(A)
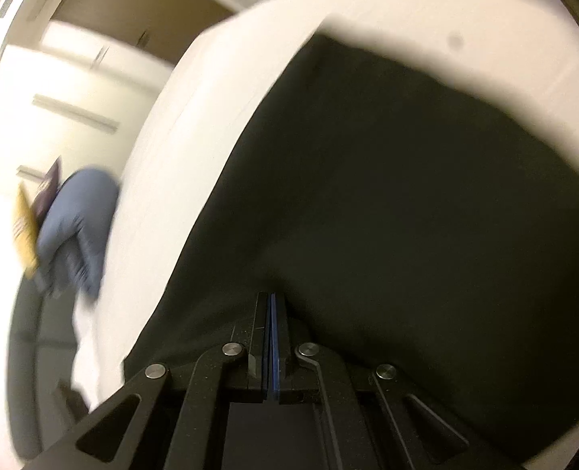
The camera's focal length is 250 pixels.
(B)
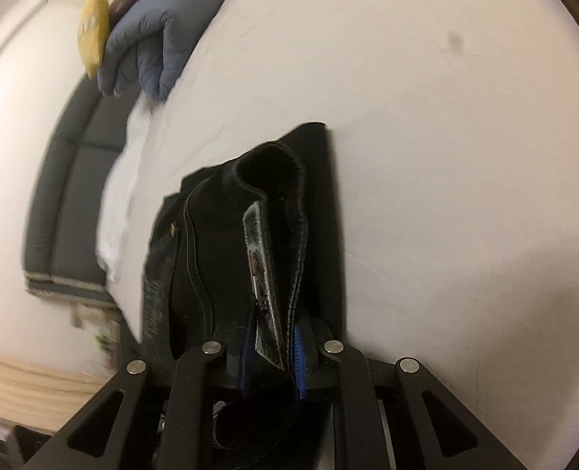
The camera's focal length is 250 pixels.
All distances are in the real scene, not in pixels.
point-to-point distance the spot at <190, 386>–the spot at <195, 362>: 1.2 centimeters
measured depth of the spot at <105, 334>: 122.0 centimeters
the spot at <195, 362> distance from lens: 7.1 centimeters
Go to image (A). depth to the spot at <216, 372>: 6.6 centimeters
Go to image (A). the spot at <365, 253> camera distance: 10.8 centimeters
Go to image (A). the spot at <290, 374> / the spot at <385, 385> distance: 3.1 centimeters
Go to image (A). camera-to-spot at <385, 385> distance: 6.3 centimeters
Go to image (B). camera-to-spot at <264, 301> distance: 11.1 centimeters
